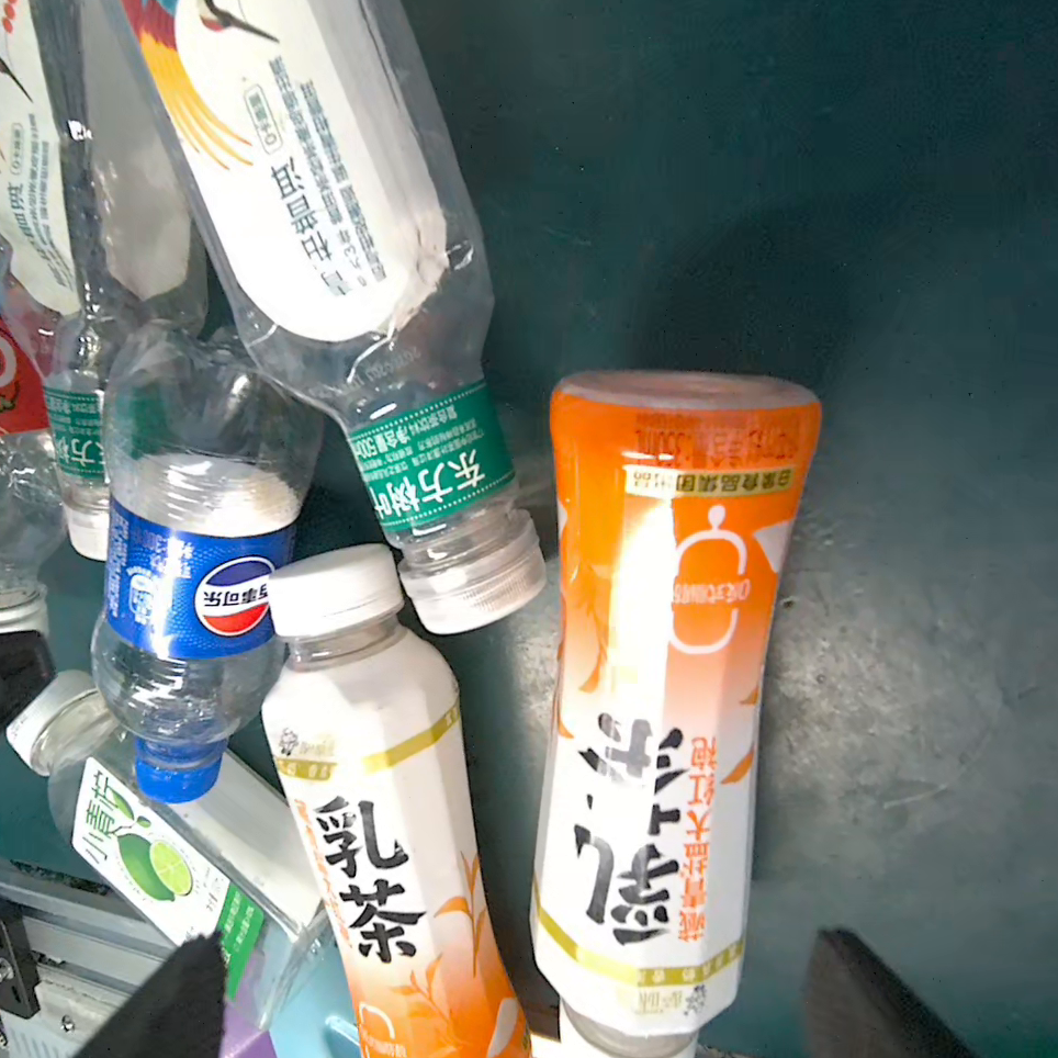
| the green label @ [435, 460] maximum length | 3.8 cm |
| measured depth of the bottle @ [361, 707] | 21.4 cm |
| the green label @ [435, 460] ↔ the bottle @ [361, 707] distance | 7.1 cm |
